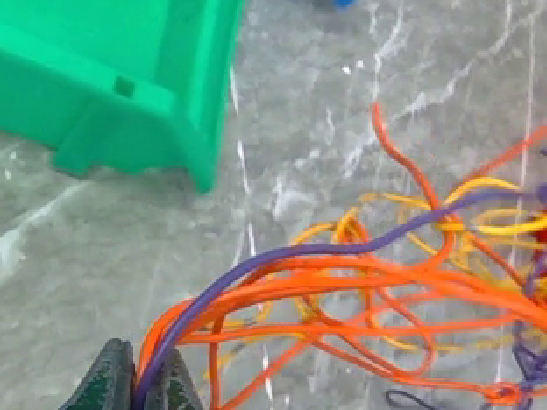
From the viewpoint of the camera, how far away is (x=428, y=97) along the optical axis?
43.6 cm

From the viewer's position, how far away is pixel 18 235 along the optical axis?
0.30m

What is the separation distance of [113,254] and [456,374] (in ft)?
0.61

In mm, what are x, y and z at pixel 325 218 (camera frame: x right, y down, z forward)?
(24, 7, 376)

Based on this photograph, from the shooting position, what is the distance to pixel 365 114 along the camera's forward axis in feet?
1.34

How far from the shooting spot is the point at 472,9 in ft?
1.56

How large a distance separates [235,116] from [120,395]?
269 mm

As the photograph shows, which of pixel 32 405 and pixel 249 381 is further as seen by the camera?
pixel 249 381

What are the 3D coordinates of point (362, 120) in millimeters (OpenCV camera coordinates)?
(45, -43, 407)

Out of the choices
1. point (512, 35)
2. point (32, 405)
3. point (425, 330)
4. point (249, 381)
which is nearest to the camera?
point (32, 405)

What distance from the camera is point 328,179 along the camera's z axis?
0.39 meters

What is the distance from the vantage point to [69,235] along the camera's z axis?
30.8 centimetres

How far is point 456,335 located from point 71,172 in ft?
0.69

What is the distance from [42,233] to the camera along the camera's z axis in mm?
302

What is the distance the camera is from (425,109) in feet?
1.42

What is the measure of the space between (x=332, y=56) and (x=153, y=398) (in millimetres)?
323

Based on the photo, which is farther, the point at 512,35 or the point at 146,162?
the point at 512,35

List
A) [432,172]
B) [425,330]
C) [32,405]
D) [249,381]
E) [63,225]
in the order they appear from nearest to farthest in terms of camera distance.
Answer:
[32,405]
[63,225]
[249,381]
[425,330]
[432,172]

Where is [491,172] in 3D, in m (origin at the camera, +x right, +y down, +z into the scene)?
(0.120, -0.017, 0.443)

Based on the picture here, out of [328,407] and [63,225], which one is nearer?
[63,225]

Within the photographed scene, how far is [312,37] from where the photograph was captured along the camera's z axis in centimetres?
40.7

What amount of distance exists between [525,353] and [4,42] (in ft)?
1.02

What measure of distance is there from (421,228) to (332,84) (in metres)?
0.09
